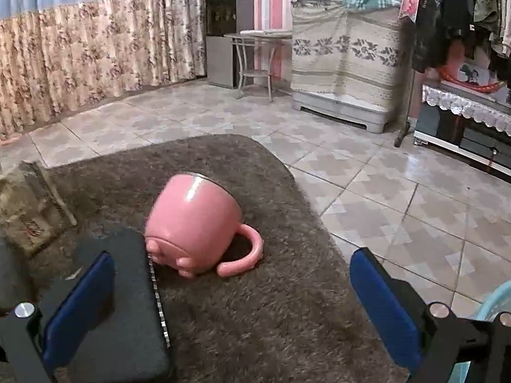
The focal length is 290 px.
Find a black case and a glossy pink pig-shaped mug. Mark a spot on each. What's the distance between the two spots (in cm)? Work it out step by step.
Black case: pixel (124, 353), depth ≈ 16.4 cm
Glossy pink pig-shaped mug: pixel (194, 220), depth ≈ 22.9 cm
Gap across the image ≈ 10.1 cm
Depth gap = 22.9 - 16.4 = 6.5 cm
Distance = √(gap across the image² + depth gap²) = √(10.1² + 6.5²) = 12.0 cm
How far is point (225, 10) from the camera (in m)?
2.441
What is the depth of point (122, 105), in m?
2.377
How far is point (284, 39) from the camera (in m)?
2.250
